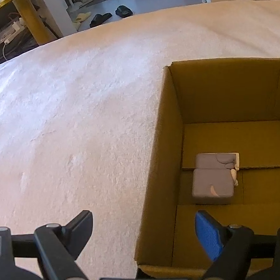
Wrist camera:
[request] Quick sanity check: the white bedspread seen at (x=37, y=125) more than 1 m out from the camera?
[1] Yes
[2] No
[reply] [2]
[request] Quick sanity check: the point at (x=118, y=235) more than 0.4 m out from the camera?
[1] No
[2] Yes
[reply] [1]
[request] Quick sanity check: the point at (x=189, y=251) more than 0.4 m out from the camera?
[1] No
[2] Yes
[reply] [1]
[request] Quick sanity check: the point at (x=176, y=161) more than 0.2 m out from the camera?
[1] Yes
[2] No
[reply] [1]
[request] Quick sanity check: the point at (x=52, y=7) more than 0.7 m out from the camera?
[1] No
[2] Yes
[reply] [2]
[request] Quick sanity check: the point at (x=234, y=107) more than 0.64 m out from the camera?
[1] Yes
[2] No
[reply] [2]
